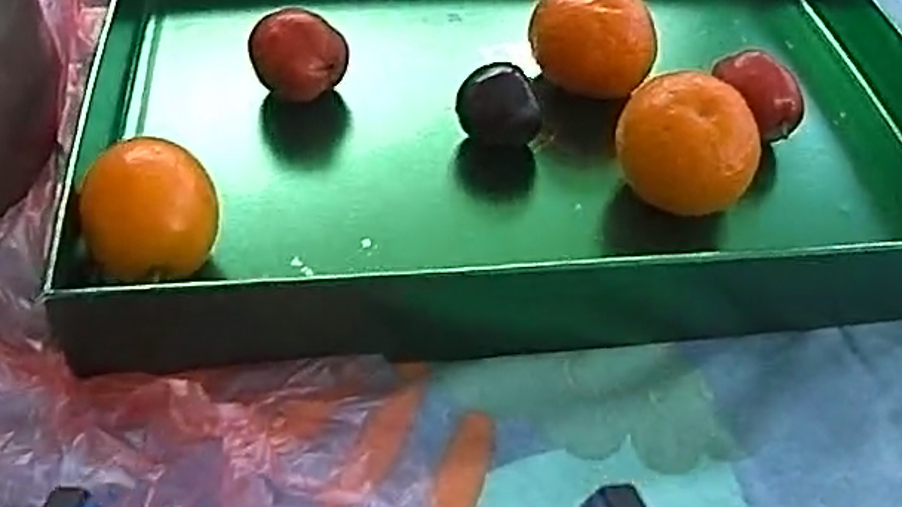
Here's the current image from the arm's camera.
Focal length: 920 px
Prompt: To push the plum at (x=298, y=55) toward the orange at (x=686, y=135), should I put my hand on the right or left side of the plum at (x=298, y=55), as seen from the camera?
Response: left

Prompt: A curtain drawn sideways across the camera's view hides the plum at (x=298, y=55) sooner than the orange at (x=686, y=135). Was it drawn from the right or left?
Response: left

